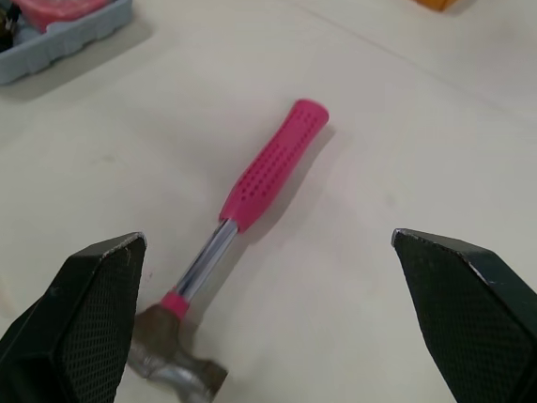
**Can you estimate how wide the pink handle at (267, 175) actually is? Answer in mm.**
20

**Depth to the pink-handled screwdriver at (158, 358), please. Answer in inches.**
5.6

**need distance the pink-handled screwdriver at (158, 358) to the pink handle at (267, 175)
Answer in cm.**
10.3

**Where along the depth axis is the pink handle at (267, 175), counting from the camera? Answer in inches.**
7.6

